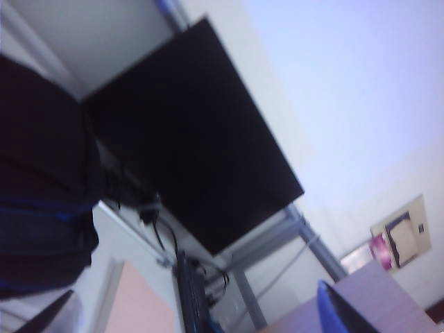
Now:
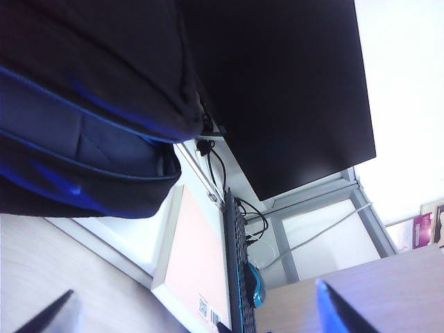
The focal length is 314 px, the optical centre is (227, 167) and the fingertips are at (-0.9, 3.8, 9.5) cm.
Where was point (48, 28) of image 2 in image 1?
out of view
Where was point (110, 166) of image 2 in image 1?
[18, 246]
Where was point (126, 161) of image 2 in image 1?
[40, 241]
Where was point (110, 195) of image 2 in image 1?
[18, 272]
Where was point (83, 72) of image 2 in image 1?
out of view
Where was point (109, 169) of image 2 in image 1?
[17, 249]
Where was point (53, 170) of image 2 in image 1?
out of view
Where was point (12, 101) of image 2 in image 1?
out of view
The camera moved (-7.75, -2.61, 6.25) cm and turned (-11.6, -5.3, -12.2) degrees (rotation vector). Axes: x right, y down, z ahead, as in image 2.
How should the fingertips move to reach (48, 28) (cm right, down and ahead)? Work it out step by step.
Same point in image 1: out of view, so can't triangulate
Estimated depth ≈ 16.9 cm
Right of the camera = (x - centre x) × depth / focal length = (48 - 227) × 16.9 / 314 = -9.6 cm
Down from the camera = (y - centre y) × depth / focal length = (28 - 167) × 16.9 / 314 = -7.5 cm
From the fingertips = (right, down, depth) - fingertips = (-9.6, -7.5, 16.9) - (-0.9, 3.8, 9.5) = (-8.7, -11.3, 7.4) cm
Would the fingertips close on that exact spot? no
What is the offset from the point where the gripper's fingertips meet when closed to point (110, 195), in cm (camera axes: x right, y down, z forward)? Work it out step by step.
Same point in image 1: (18, 272)
Lens distortion: small
Corrected for the turn = (18, 272) rotated by (11.6, 5.3, 12.2) degrees = (54, 163)
Disparity in x = 54 - 110 = -56 px
Pixels from centre = 54 - 227 = -173 px
Depth = (focal length × move right - pixels from centre × move ahead) / disparity = (314 × (-7.75) - (-173) × 6.25) / (-56) = (-2433.5 - (-1081.25)) / (-56) = -1352.25 / (-56) = 24.1 cm
Right of the camera = (x - centre x) × depth / focal length = (110 - 227) × 24.1 / 314 = -9.0 cm
Down from the camera = (y - centre y) × depth / focal length = (195 - 167) × 24.1 / 314 = 2.1 cm
From the fingertips = (right, down, depth) - fingertips = (-9.0, 2.1, 24.1) - (-0.9, 3.8, 9.5) = (-8.1, -1.7, 14.6) cm
Would the fingertips close on that exact spot? no
